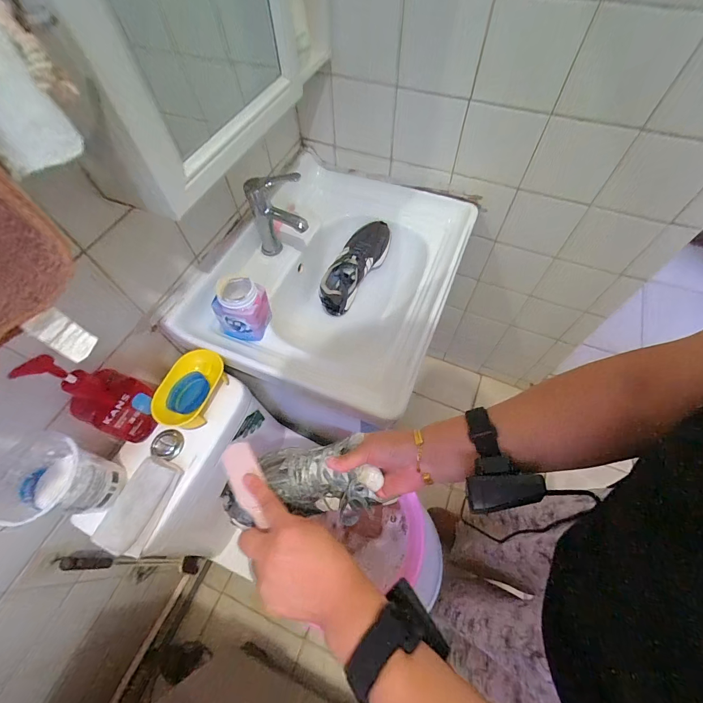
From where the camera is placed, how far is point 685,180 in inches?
25.04

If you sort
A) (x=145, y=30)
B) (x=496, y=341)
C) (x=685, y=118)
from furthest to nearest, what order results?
(x=496, y=341)
(x=145, y=30)
(x=685, y=118)

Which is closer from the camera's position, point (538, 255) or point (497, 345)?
point (538, 255)

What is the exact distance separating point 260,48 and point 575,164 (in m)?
0.742

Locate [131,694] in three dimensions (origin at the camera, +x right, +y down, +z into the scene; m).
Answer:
(-0.662, 1.031, 1.011)

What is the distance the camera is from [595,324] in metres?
1.022

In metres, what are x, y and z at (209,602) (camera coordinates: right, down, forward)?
(-0.483, 0.855, 1.144)

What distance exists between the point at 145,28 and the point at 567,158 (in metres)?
1.062

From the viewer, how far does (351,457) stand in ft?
1.329

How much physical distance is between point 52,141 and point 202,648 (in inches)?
56.95

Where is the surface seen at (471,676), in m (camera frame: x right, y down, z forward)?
(0.210, 0.567, 0.586)

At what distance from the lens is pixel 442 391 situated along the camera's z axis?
150.8 centimetres

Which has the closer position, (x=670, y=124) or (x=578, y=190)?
(x=670, y=124)

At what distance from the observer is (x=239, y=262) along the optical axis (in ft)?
2.762

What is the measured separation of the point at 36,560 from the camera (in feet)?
1.907

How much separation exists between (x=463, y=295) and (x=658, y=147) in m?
0.584

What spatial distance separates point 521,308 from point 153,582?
1.366 metres

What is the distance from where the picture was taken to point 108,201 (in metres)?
0.477

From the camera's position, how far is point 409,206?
0.944 metres

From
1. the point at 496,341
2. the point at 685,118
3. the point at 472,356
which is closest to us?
the point at 685,118

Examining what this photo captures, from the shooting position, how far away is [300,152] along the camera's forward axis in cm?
94.5

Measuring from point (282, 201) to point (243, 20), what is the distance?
37.0cm

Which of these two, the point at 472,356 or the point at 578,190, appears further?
the point at 472,356
